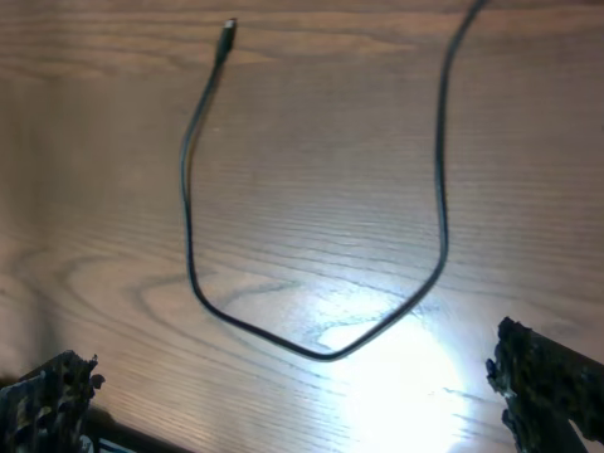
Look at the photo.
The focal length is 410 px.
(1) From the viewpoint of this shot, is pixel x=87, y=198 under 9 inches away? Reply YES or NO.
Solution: NO.
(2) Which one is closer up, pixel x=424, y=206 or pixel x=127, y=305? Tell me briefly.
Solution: Pixel x=424, y=206 is closest.
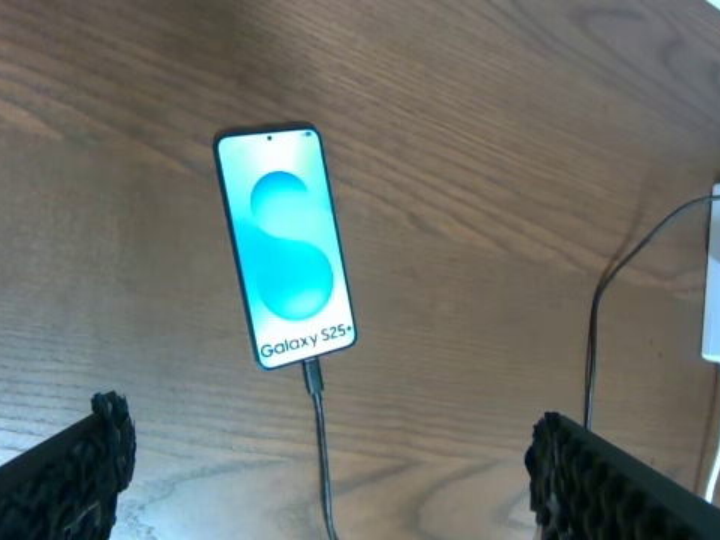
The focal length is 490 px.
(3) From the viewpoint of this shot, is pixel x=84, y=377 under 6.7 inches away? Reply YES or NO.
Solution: NO.
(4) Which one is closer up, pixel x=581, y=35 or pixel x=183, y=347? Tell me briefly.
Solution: Pixel x=183, y=347 is closest.
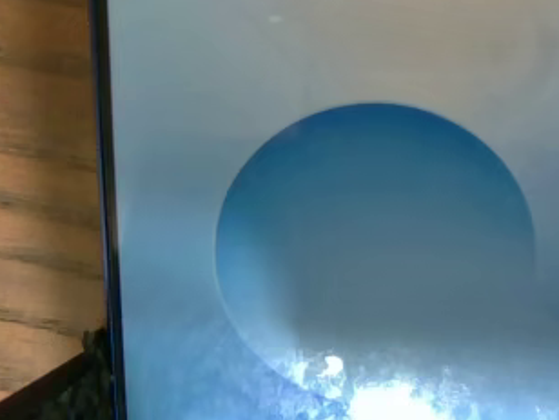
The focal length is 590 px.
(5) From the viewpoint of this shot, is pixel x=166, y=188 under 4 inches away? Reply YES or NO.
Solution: YES.
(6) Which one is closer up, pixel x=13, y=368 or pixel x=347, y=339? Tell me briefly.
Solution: Pixel x=347, y=339 is closest.
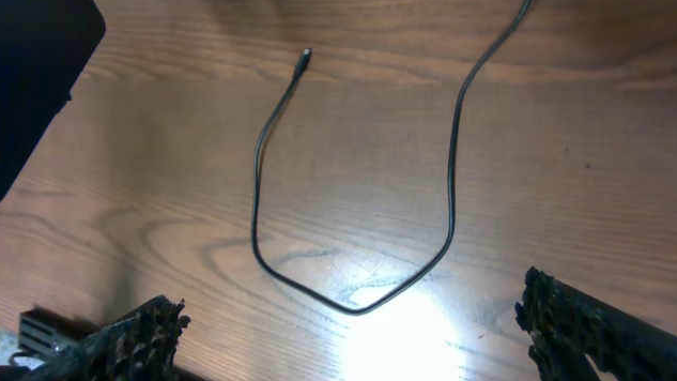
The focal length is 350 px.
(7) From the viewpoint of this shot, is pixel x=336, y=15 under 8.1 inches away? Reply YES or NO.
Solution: NO.
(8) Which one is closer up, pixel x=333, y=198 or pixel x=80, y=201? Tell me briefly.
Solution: Pixel x=333, y=198 is closest.
